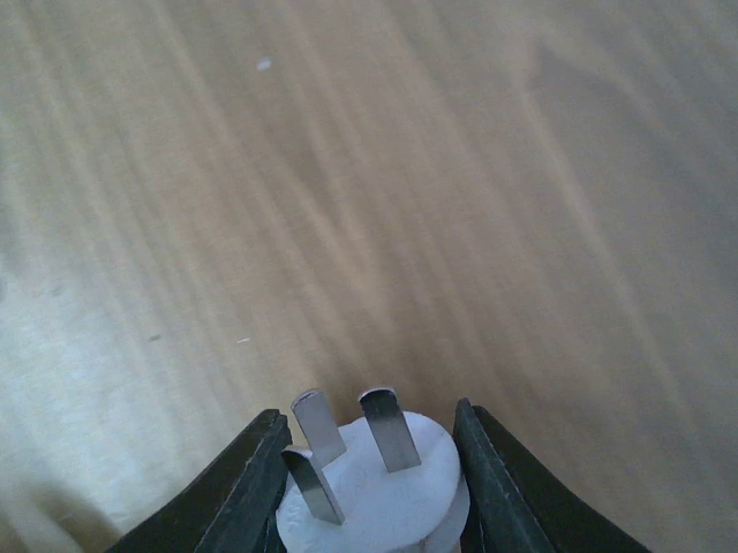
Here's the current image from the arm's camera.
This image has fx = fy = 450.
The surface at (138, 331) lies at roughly 113 mm from the camera.
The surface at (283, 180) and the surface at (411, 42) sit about 51 mm from each other.
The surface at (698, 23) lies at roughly 119 mm from the camera.
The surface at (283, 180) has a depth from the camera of 116 mm.
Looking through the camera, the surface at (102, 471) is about 109 mm away.
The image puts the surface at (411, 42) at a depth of 120 mm.
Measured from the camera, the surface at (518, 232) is 114 mm away.
